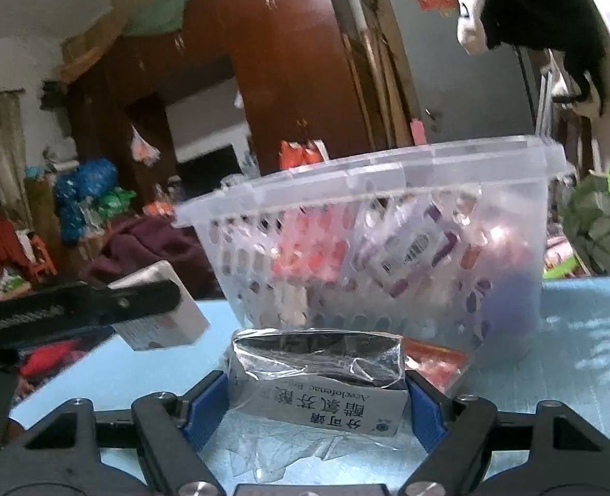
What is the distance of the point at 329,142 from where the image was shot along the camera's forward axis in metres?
2.367

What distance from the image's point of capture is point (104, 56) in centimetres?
281.5

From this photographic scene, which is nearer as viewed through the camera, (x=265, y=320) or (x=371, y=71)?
(x=265, y=320)

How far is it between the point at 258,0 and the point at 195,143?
1.438 meters

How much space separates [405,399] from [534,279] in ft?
0.445

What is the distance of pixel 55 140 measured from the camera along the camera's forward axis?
3.289 m

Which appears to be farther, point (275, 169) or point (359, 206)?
point (275, 169)

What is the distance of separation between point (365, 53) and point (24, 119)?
10.852ft

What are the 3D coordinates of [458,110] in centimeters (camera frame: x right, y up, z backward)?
(100.4, 93.3, -231.1)

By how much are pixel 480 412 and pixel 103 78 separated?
12.195 feet

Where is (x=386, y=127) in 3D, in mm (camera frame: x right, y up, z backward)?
(540, 814, -2476)

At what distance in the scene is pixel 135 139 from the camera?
3.020 meters

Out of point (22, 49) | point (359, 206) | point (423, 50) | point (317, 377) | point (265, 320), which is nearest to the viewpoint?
point (317, 377)

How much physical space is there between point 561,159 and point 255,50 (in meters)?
2.585

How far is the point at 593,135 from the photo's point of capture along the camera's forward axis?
108.4 centimetres

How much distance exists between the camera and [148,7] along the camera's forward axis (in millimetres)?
2513

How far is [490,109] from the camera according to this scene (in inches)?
87.77

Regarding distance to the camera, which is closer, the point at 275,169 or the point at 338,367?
the point at 338,367

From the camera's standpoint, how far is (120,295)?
6.66 inches

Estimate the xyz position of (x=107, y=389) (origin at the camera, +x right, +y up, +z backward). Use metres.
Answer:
(-0.175, -0.120, -0.291)

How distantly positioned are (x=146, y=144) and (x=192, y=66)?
87.9 centimetres

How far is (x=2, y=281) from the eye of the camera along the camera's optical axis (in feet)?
7.486

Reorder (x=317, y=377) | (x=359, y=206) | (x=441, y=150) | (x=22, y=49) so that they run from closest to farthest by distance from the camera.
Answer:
(x=317, y=377) → (x=359, y=206) → (x=441, y=150) → (x=22, y=49)
